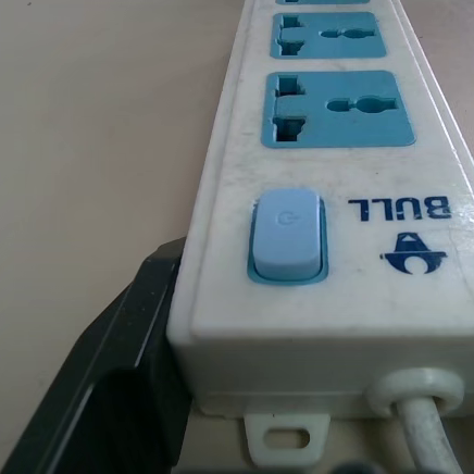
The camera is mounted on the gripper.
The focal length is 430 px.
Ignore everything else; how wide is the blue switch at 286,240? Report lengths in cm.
1.1 cm
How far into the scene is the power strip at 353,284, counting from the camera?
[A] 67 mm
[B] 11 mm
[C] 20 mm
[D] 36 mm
A
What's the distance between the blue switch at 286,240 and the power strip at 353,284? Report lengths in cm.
1.3 cm
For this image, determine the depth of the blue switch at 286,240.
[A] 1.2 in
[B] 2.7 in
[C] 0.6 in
B
